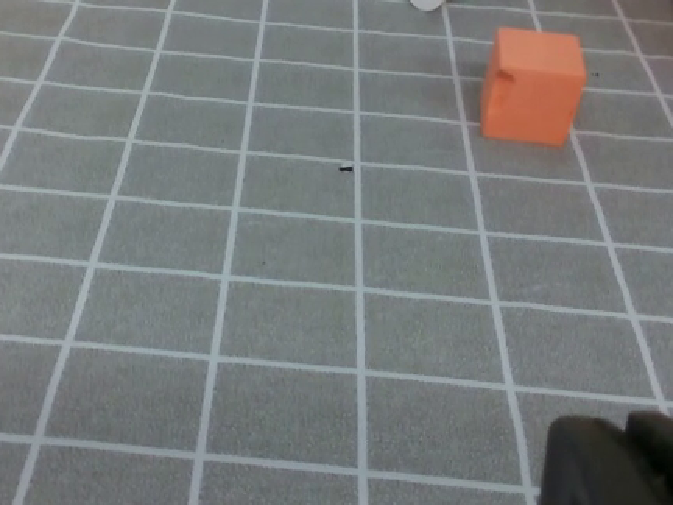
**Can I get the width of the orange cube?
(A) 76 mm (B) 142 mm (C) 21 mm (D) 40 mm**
D

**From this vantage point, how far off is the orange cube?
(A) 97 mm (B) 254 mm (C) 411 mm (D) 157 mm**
C

